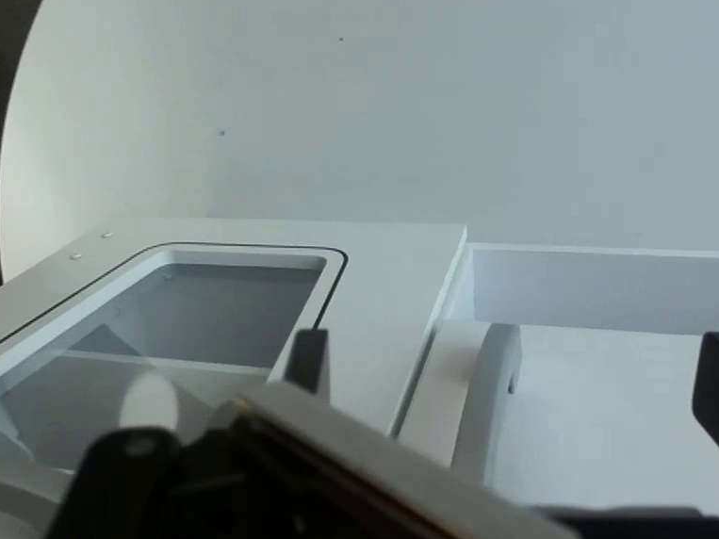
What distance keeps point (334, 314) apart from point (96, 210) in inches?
12.60

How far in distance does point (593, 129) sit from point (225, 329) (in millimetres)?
263

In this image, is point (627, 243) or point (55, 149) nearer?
point (627, 243)

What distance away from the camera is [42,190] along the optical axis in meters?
0.584

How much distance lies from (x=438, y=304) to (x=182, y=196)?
0.276 metres

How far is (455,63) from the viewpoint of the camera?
44.0cm

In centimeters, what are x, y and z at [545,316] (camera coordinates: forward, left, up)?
(42.3, -11.5, -2.9)

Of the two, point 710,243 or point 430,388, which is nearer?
point 430,388

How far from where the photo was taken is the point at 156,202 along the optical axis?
555mm

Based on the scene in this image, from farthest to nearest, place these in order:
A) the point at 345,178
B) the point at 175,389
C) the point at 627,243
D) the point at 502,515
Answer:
the point at 345,178 → the point at 627,243 → the point at 175,389 → the point at 502,515

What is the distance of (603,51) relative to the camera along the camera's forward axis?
1.348 ft

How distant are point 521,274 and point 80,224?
37.6 centimetres

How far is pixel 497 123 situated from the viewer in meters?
0.449

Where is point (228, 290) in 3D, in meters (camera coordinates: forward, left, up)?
(0.425, 0.080, -0.013)

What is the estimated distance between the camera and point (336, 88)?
1.544ft

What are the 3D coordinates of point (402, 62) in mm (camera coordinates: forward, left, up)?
(451, -29, 136)

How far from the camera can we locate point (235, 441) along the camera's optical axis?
0.371 feet

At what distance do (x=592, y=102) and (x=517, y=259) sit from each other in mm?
111

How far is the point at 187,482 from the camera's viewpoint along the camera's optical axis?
0.106 meters

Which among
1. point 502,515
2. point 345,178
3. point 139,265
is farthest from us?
point 345,178

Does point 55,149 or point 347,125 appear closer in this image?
point 347,125

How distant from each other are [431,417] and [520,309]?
7.09 inches

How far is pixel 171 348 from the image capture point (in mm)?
445
